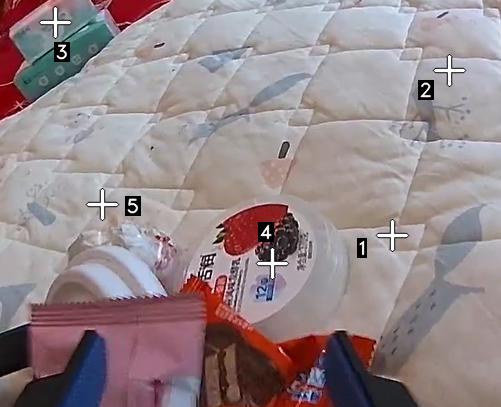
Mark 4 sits 21.4 centimetres from the camera.
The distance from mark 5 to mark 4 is 17.1 centimetres.
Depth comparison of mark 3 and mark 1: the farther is mark 3.
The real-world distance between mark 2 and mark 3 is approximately 48.6 centimetres.
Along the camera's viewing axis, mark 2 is 27.3 centimetres out.
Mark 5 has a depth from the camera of 32.9 centimetres.
